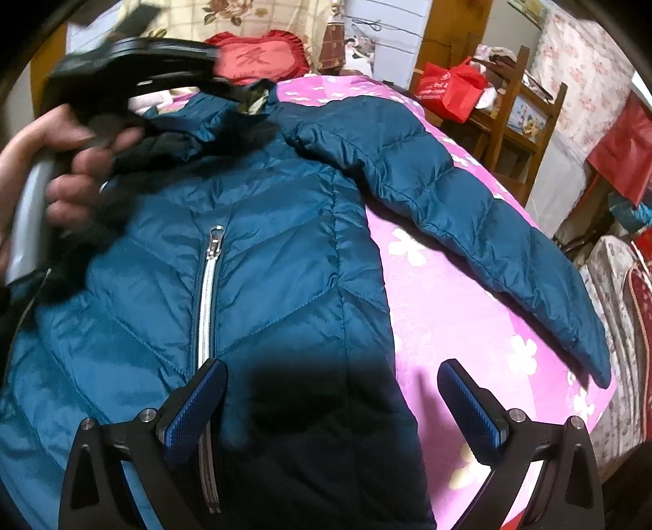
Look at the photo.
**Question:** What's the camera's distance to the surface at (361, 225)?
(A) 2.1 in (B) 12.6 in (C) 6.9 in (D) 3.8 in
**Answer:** (C) 6.9 in

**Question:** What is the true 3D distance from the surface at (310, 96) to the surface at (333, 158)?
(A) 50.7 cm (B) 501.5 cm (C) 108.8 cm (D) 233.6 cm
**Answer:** (A) 50.7 cm

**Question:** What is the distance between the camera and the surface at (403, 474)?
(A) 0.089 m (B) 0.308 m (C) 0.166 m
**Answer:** (A) 0.089 m

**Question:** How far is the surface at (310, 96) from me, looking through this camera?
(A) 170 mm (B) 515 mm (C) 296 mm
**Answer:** (B) 515 mm

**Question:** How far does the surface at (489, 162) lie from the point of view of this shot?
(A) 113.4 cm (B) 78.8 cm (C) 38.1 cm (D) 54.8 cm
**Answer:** (B) 78.8 cm

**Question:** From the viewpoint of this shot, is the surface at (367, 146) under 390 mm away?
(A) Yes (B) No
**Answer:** (A) Yes

